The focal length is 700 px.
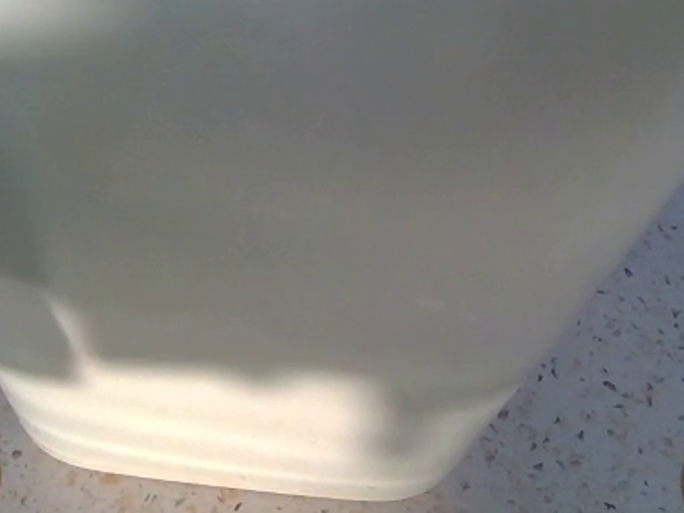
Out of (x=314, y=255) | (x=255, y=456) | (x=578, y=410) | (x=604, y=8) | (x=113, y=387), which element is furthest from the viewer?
(x=578, y=410)

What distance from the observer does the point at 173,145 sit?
0.260 feet

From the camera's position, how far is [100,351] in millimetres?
120

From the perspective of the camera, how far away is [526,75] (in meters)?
0.07

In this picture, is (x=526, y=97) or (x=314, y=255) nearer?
(x=526, y=97)

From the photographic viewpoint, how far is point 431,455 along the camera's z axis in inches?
6.03

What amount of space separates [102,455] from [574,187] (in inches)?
4.90

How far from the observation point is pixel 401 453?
15.0 centimetres

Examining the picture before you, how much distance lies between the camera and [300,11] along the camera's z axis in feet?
0.21

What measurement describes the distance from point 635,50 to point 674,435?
0.536 ft

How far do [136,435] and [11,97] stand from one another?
9.3 centimetres

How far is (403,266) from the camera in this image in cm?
9.7

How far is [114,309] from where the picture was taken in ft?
0.36

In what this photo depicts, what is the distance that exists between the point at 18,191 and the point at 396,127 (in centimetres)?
4.9

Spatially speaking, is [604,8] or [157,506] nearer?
[604,8]

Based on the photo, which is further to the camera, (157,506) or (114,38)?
(157,506)

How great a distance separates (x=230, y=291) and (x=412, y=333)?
3.0cm

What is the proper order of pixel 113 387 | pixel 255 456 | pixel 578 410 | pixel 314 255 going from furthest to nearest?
pixel 578 410, pixel 255 456, pixel 113 387, pixel 314 255

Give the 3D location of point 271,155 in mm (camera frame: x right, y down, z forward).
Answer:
(-8, -12, 80)

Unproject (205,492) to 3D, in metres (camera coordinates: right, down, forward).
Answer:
(-0.033, 0.057, 0.171)

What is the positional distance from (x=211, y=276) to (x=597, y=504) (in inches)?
5.26

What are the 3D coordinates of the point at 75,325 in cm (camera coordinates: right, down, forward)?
(-4.4, 1.1, 11.3)

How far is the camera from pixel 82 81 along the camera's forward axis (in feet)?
0.24
